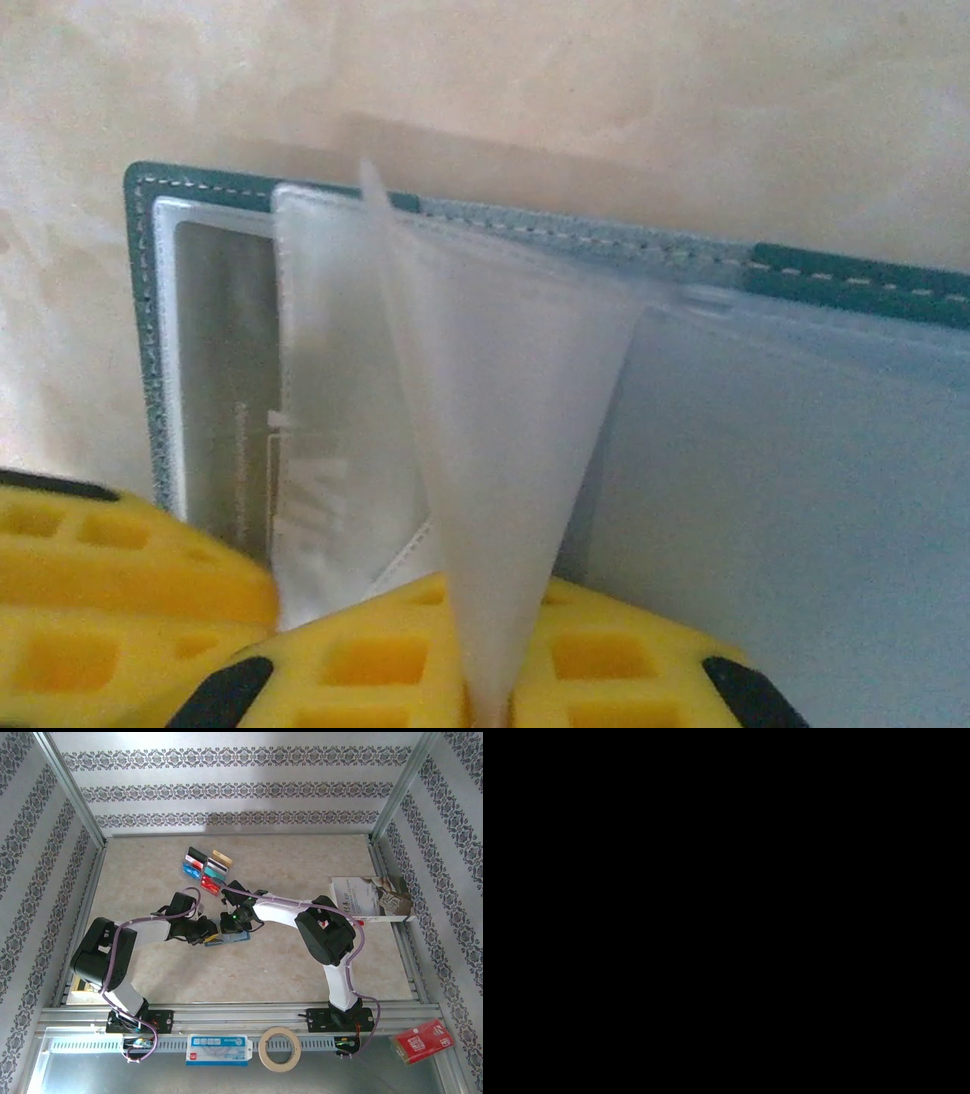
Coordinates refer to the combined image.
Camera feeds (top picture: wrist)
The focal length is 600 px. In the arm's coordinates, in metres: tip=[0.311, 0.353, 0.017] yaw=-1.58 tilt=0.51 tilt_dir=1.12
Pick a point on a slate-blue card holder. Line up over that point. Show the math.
Slate-blue card holder: at (848, 272)
Where the gripper would land: (488, 595)
Error right in the picture ≈ 0.043 m
Error up in the picture ≈ 0.051 m
Picture right, in the arm's axes = (cos(yaw), sin(yaw)) = (cos(-1.58), sin(-1.58)) = (-0.009, -1.000)
Picture up, in the arm's axes = (-sin(yaw), cos(yaw)) = (1.000, -0.009)
Move = error right · picture right + error up · picture up = 0.043 · (-0.009, -1.000) + 0.051 · (1.000, -0.009) = (0.051, -0.043) m
Target = tip + move = (0.311, 0.353) + (0.051, -0.043) = (0.362, 0.310) m
Length of the move = √(0.051² + (-0.043)²) = 0.067 m
Lined up before moving (within 0.02 m)? 0.067 ≥ 0.02, so no
